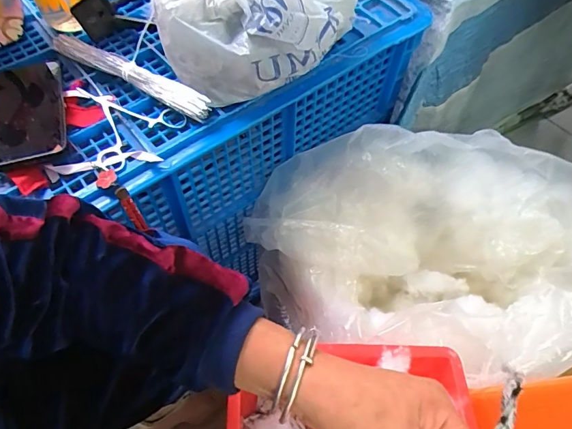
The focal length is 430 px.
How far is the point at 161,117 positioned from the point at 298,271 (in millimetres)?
261

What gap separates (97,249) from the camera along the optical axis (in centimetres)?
30.9

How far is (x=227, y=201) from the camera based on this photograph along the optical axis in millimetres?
585

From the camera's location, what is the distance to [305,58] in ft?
1.551

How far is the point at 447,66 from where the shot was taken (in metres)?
0.690

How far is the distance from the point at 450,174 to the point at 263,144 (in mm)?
261

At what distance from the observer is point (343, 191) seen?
0.558 meters

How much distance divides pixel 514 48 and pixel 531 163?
1.121ft

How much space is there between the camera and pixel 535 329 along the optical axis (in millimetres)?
514

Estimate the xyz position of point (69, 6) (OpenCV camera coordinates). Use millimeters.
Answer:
(-294, -281, 569)

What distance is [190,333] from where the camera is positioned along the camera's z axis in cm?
29.0

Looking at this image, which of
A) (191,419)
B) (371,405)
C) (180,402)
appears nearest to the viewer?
(371,405)

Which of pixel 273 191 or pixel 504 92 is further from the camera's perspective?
pixel 504 92

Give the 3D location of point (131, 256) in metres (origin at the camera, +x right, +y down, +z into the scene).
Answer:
(-0.117, 0.032, 0.313)

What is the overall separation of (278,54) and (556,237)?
17.65 inches

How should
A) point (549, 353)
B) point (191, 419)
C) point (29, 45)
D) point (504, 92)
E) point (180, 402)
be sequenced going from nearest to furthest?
1. point (549, 353)
2. point (29, 45)
3. point (180, 402)
4. point (191, 419)
5. point (504, 92)

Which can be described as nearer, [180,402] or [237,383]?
[237,383]

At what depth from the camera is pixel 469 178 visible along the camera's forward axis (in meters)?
0.610

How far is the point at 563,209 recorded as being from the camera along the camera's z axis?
0.639m

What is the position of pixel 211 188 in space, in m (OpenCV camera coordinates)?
(-0.097, -0.033, 0.547)

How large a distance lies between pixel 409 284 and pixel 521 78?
591 millimetres

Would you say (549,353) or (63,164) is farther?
(549,353)

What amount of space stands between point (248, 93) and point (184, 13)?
10.3 cm
